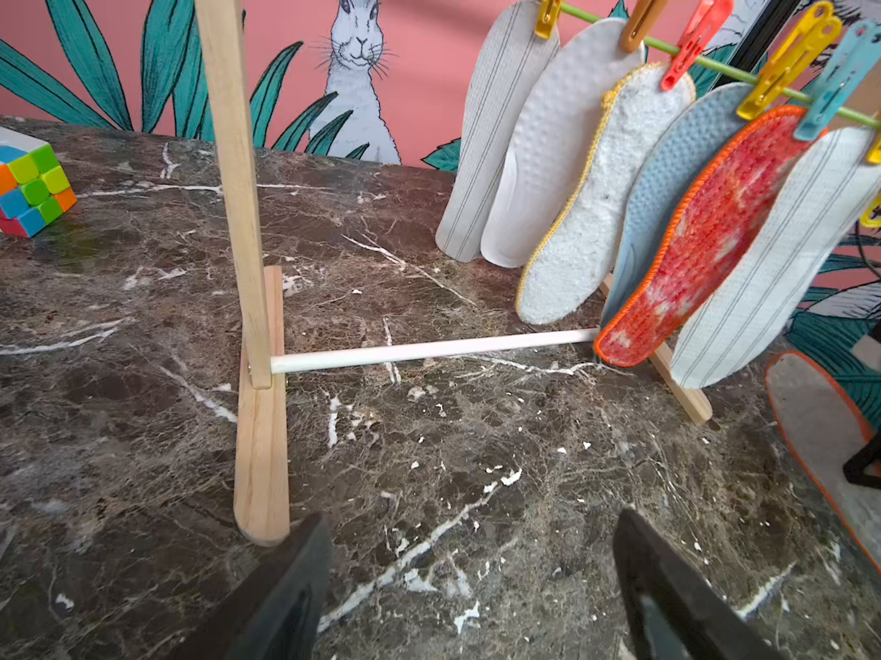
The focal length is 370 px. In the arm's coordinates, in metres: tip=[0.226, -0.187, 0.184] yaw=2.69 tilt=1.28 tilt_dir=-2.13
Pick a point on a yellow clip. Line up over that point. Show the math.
Yellow clip: at (816, 31)
Going straight down, the gripper lands at: (370, 636)
Error right in the picture ~ 0.150 m
Error up in the picture ~ 0.200 m
Picture right, in the arm's axes = (cos(yaw), sin(yaw)) = (cos(2.69), sin(2.69)) = (-0.900, 0.436)
Picture up, in the arm's axes = (-sin(yaw), cos(yaw)) = (-0.436, -0.900)
Move = error right * picture right + error up * picture up = 0.150 * (-0.900, 0.436) + 0.200 * (-0.436, -0.900) = (-0.222, -0.115) m
New position = tip + move = (0.226, -0.187) + (-0.222, -0.115) = (0.004, -0.302) m
Length of the move = sqrt((-0.222)**2 + (-0.115)**2) = 0.250 m
Lined up before the move (within 0.02 m)? 0.250 >= 0.02, so no
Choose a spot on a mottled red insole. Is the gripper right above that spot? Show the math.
Mottled red insole: at (725, 207)
Going straight down, the gripper lands at: (370, 636)
Error right in the picture ~ 0.182 m
Error up in the picture ~ 0.205 m
Picture right, in the arm's axes = (cos(yaw), sin(yaw)) = (cos(2.69), sin(2.69)) = (-0.900, 0.436)
Picture up, in the arm's axes = (-sin(yaw), cos(yaw)) = (-0.436, -0.900)
Move = error right * picture right + error up * picture up = 0.182 * (-0.900, 0.436) + 0.205 * (-0.436, -0.900) = (-0.253, -0.105) m
New position = tip + move = (0.226, -0.187) + (-0.253, -0.105) = (-0.027, -0.292) m
Length of the move = sqrt((-0.253)**2 + (-0.105)**2) = 0.274 m
Lined up (within 0.02 m)? 0.274 >= 0.02, so no
